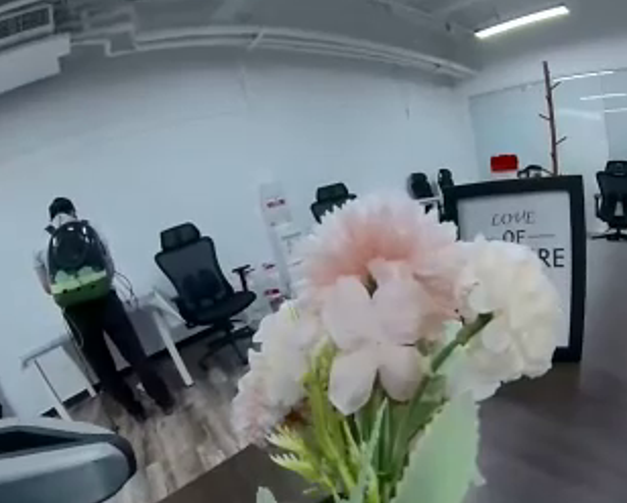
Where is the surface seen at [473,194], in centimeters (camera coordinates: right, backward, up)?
(17.4, -32.8, 7.2)

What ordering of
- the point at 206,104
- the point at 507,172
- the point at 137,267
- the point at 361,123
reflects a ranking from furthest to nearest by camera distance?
the point at 361,123
the point at 206,104
the point at 137,267
the point at 507,172

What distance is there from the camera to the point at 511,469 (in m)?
0.16

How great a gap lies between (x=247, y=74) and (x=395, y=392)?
4166mm

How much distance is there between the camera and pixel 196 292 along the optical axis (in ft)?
9.04

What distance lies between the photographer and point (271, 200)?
361.7 centimetres

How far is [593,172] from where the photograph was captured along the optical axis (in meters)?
3.35

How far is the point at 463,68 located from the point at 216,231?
441.2 cm

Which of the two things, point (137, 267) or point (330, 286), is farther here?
point (137, 267)

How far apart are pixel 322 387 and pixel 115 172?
3601mm

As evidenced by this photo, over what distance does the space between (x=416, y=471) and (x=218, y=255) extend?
3.47 m

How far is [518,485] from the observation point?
0.470ft

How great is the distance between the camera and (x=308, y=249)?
112 millimetres

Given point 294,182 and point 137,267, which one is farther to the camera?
point 294,182

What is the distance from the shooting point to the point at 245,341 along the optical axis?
2840 millimetres

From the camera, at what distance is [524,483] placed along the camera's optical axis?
143 millimetres

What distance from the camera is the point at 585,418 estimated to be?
175 millimetres

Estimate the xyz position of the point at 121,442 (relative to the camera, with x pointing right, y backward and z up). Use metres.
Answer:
(-0.100, -0.124, -0.085)

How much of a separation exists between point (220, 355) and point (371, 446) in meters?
2.92

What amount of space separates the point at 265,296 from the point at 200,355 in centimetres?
99.6

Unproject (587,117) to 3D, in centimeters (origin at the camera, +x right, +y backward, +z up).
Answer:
(354.3, -335.1, 215.1)

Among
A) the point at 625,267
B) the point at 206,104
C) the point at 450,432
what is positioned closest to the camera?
the point at 450,432

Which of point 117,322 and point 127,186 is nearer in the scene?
point 117,322
